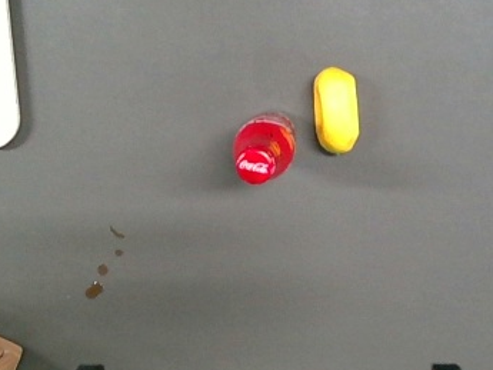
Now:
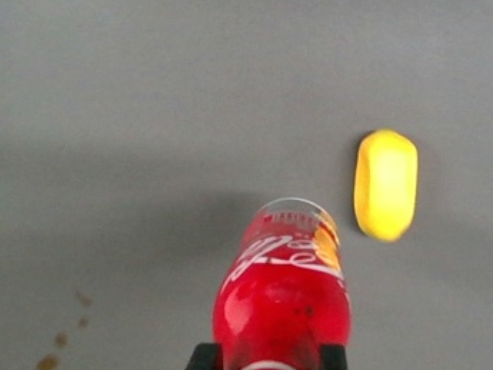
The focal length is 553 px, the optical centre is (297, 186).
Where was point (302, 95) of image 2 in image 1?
[266, 51]
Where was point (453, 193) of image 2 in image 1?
[392, 114]
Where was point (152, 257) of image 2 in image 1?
[167, 193]
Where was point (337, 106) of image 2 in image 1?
[294, 57]
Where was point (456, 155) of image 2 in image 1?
[390, 83]
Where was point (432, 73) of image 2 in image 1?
[362, 23]
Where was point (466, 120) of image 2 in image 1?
[393, 56]
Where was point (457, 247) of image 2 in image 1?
[402, 157]
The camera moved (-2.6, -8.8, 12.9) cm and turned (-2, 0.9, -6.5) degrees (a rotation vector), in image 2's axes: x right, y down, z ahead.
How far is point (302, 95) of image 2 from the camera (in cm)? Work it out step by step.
In image 1: (266, 51)
Lens distortion: small
Corrected for the turn = (266, 51) rotated by (2, -0.9, 6.5) degrees = (274, 27)
Shift in y = 27 − 95 = -68 px
Pixels from centre = 27 − 186 = -159 px
Depth = (focal length × move down − pixels from centre × move ahead) / shift = (553 × (-8.8) − (-159) × 12.9) / (-68) = (-4866.4 − (-2051.1)) / (-68) = -2815.3 / (-68) = 41.4 cm
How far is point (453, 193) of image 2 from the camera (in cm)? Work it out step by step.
In image 1: (392, 114)
Lens distortion: small
Corrected for the turn = (392, 114) rotated by (2, -0.9, 6.5) degrees = (392, 105)
Shift in y = 105 − 193 = -88 px
Pixels from centre = 105 − 186 = -81 px
Depth = (focal length × move down − pixels from centre × move ahead) / shift = (553 × (-8.8) − (-81) × 12.9) / (-88) = (-4866.4 − (-1044.9)) / (-88) = -3821.5 / (-88) = 43.4 cm
